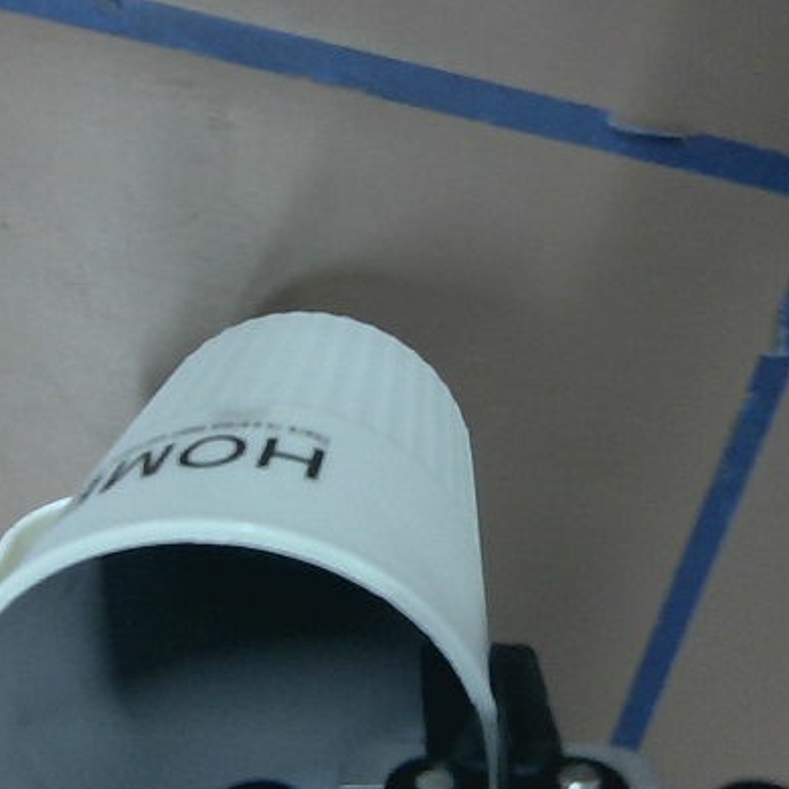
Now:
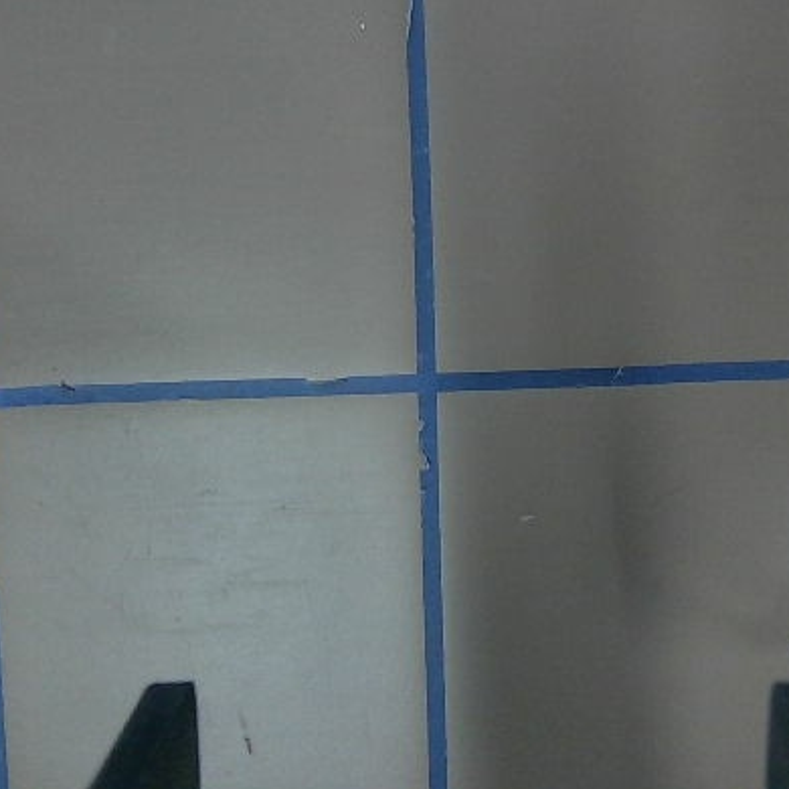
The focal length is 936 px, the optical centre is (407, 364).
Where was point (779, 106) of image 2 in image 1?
out of view
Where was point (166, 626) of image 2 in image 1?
hidden
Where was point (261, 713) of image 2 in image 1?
hidden
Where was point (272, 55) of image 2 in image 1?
out of view
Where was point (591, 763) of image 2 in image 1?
out of view
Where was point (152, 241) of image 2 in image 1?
out of view
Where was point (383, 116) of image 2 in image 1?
out of view
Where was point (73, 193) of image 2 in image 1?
out of view
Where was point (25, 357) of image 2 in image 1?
out of view
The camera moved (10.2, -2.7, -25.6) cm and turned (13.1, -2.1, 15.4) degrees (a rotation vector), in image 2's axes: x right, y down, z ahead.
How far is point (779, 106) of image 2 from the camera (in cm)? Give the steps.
Same point in image 1: out of view, so can't triangulate
Estimated depth ≈ 48.5 cm
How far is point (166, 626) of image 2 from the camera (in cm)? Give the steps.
Same point in image 1: hidden, so can't triangulate
Estimated depth ≈ 50.8 cm
